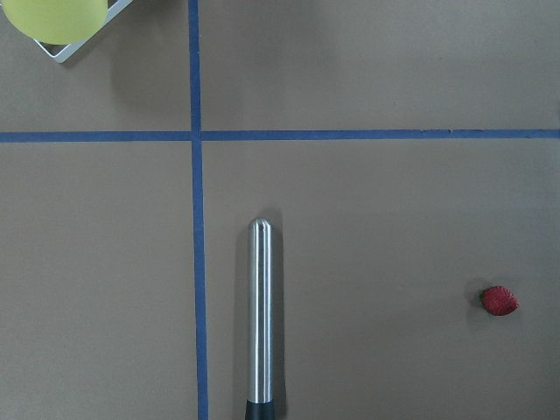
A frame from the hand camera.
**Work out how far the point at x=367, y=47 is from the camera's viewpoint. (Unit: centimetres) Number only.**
42.5

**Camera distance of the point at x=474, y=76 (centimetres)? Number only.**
43.6

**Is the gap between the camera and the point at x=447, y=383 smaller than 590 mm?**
Yes.

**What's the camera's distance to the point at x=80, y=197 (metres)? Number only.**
0.391

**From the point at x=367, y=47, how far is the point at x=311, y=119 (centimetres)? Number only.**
9.7

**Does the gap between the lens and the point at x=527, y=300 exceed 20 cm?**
Yes.

